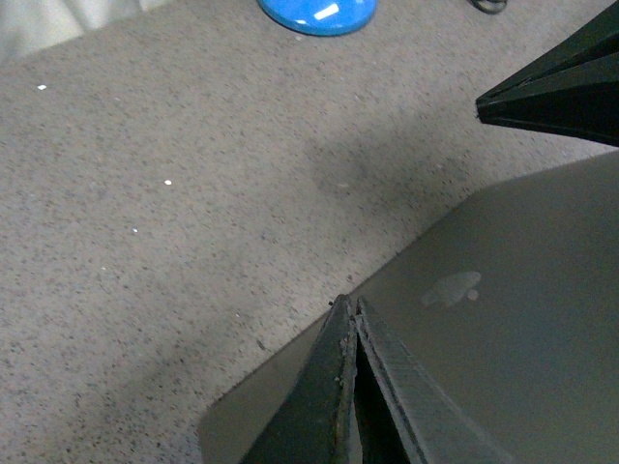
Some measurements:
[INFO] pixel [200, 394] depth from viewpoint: 259 millimeters
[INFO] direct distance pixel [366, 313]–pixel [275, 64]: 365 millimeters
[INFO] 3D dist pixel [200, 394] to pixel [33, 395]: 105 millimeters
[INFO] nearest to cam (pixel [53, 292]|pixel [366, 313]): pixel [366, 313]
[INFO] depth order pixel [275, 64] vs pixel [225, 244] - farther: pixel [275, 64]
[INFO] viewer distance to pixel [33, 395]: 246 millimeters
